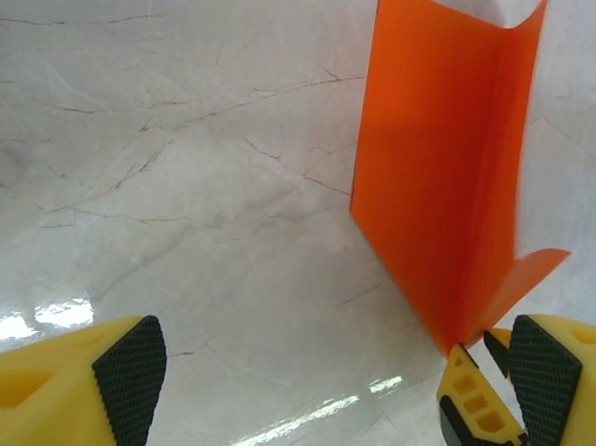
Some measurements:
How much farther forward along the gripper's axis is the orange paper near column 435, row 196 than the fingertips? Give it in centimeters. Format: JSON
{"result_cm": 13.7}
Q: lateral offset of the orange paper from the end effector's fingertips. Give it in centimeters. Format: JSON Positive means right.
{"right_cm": 5.2}
